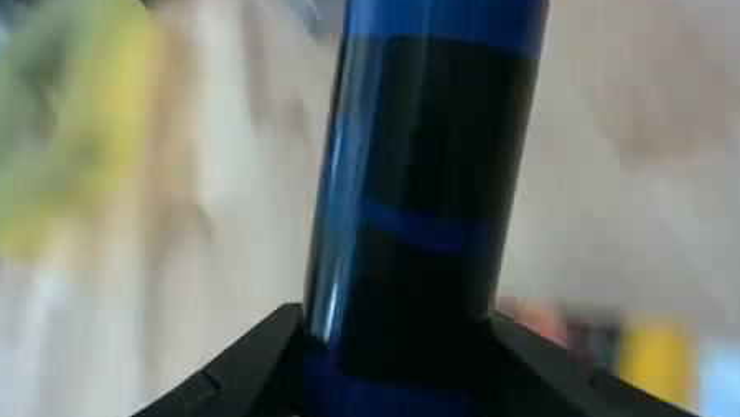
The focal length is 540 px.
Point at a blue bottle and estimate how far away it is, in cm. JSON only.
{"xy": [445, 15], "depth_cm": 7.6}
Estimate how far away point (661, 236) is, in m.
0.184
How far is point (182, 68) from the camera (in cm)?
44.6
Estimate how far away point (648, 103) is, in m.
0.208
